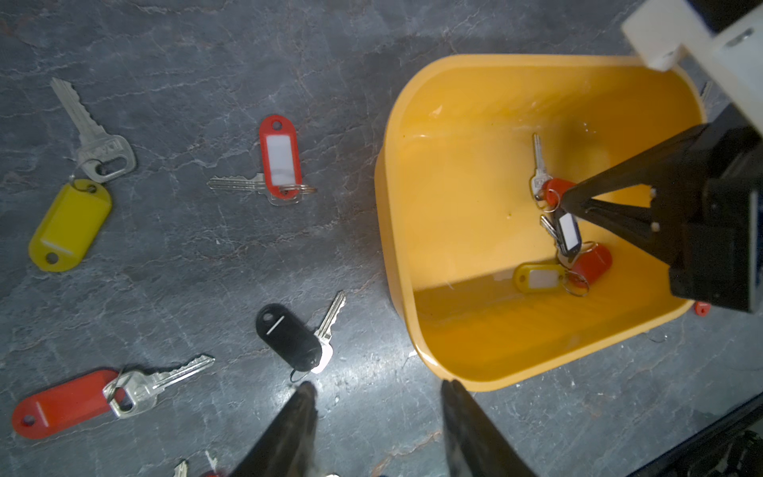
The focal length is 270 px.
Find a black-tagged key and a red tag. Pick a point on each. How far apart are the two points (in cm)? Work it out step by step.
Black-tagged key: pixel (282, 330), depth ≈ 17.1 cm
Red tag: pixel (279, 148), depth ≈ 16.9 cm
Offset in the image plane ≈ 10.9 cm
Depth offset = 17.1 - 16.9 = 0.2 cm
Straight-line distance = sqrt(offset in the image plane^2 + depth offset^2) = sqrt(10.9^2 + 0.2^2) = 10.9 cm
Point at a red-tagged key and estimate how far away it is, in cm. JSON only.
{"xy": [64, 408], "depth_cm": 14.2}
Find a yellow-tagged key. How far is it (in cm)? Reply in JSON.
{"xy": [536, 277], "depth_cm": 22.3}
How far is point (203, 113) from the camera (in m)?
0.158
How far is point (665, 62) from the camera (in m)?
0.125
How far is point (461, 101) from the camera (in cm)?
16.6
